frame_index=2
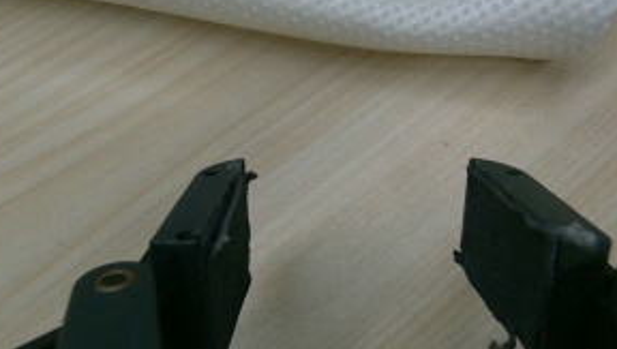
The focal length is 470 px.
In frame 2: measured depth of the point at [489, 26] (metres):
0.152
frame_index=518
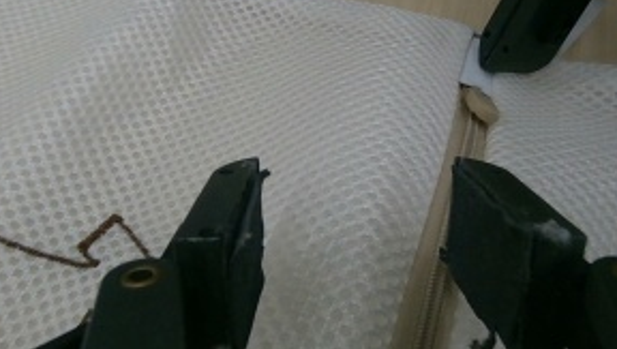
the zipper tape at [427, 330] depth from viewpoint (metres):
0.135
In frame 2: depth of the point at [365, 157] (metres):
0.153
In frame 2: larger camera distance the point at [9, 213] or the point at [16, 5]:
point at [16, 5]
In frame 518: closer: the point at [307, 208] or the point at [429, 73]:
point at [307, 208]
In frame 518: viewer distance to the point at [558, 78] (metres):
0.173
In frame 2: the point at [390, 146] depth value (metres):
0.154
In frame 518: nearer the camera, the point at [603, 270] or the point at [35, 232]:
point at [603, 270]
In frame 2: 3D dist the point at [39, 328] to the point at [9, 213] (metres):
0.040
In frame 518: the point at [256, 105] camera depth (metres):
0.173
